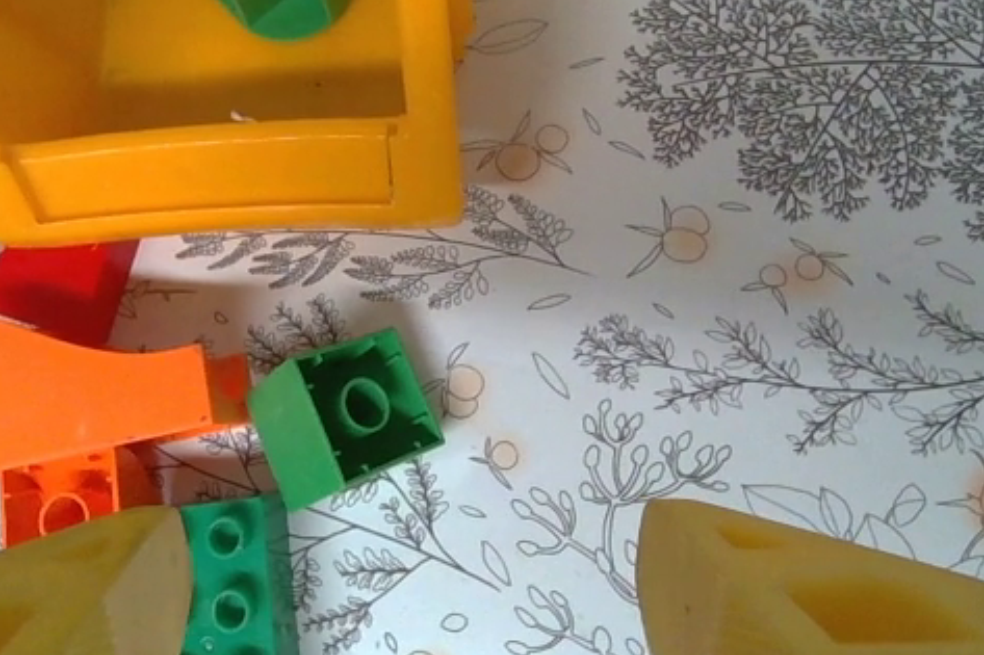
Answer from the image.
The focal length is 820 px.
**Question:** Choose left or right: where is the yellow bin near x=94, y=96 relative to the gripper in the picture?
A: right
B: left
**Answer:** B

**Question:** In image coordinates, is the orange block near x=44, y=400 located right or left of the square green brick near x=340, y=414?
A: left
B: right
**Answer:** A

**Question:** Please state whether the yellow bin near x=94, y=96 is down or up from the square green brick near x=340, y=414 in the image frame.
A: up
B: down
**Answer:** A

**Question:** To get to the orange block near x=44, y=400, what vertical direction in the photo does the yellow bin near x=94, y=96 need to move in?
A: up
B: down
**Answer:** B

